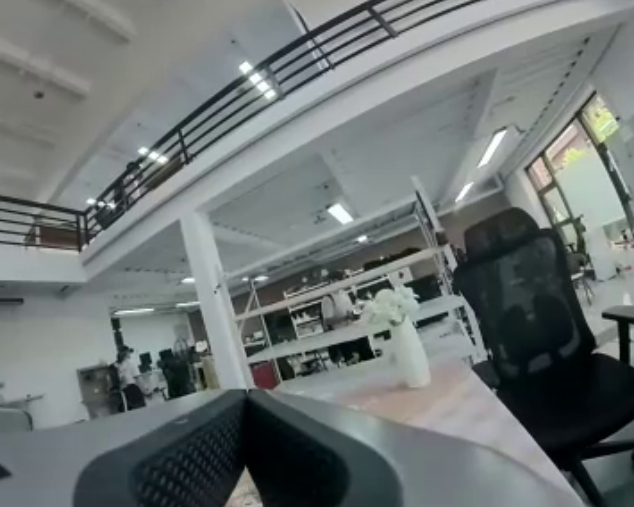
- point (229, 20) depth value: 294 cm
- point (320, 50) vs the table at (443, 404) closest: the table at (443, 404)
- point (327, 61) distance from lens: 246 cm
